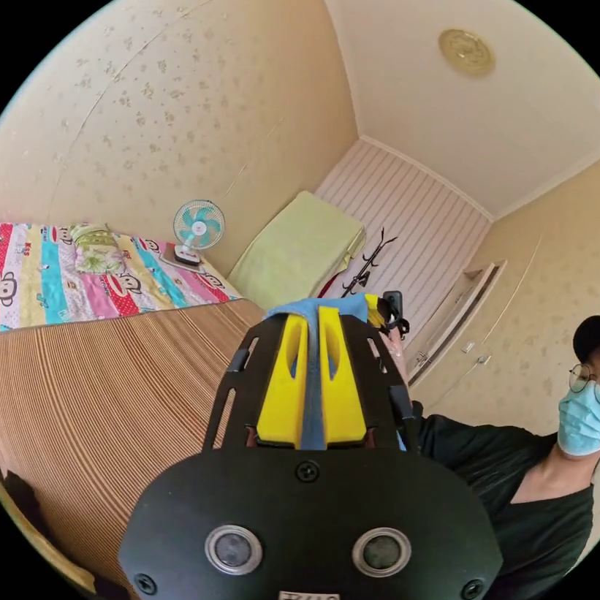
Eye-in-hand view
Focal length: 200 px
- Range to the point at (290, 217) in meters? Round it.
- around 2.2 m
- Range to the point at (422, 208) in meters? Round it.
- around 2.2 m
- Range to the point at (402, 154) in meters? Round it.
- around 2.2 m
- Range to the point at (460, 203) in meters? Round it.
- around 2.0 m
